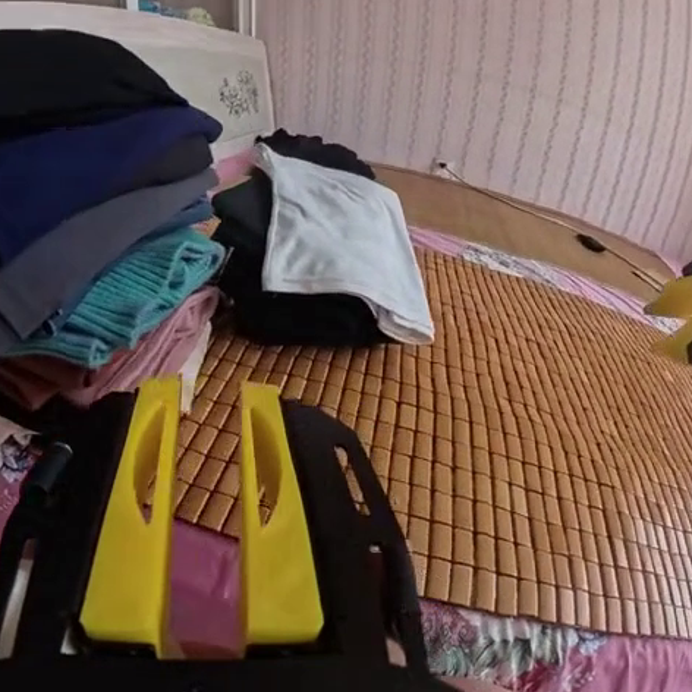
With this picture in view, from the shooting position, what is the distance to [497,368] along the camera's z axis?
0.702 m

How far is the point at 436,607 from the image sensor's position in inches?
13.77

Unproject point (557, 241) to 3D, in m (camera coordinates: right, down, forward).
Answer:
(0.858, -0.409, 1.568)

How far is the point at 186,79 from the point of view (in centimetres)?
118.4

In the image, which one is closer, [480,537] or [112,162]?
[112,162]

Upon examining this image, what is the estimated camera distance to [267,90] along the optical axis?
6.214 feet

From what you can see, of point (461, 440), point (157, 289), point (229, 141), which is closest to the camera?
point (157, 289)

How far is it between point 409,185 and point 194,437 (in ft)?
5.301

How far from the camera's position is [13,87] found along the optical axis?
19.8 cm

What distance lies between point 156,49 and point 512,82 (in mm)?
1608

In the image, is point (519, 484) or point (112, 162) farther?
point (519, 484)

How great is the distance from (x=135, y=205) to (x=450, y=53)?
2.060 metres

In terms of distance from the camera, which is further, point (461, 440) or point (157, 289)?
point (461, 440)

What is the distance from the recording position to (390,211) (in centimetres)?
67.4

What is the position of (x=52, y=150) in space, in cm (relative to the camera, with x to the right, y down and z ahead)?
(-19.4, -14.6, 22.2)

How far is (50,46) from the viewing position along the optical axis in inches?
9.57

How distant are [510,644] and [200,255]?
510 mm

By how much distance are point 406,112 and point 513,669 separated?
218.0 cm

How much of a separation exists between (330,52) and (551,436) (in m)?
2.042

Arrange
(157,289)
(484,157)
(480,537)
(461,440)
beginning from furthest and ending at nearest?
(484,157)
(461,440)
(480,537)
(157,289)

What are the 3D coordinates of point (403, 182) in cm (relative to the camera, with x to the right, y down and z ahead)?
(28.3, -70.8, 178.9)

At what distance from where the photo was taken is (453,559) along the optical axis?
0.391m

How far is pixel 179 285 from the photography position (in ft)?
1.299
